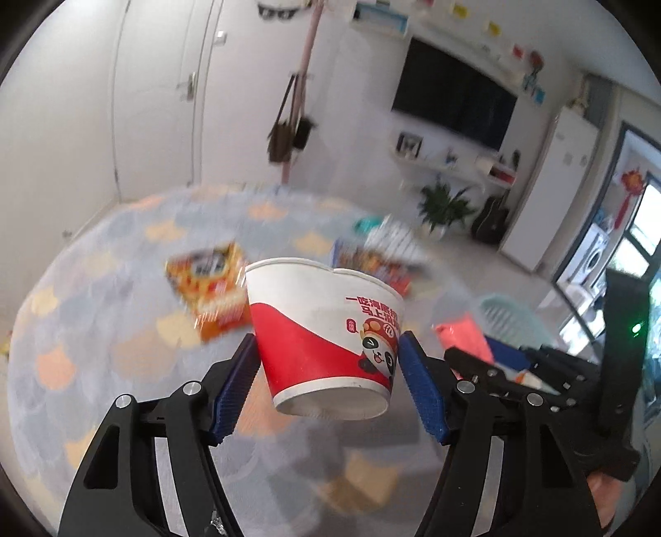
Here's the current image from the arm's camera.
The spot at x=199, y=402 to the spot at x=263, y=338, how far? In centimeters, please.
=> 4.5 centimeters
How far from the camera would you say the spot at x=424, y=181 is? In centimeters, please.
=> 185.8 centimeters
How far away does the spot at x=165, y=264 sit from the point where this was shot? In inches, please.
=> 8.6 inches
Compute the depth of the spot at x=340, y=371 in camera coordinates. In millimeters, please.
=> 89 millimeters
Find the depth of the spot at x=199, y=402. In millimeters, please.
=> 65 millimeters
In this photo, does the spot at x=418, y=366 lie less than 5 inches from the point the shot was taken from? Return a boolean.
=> true
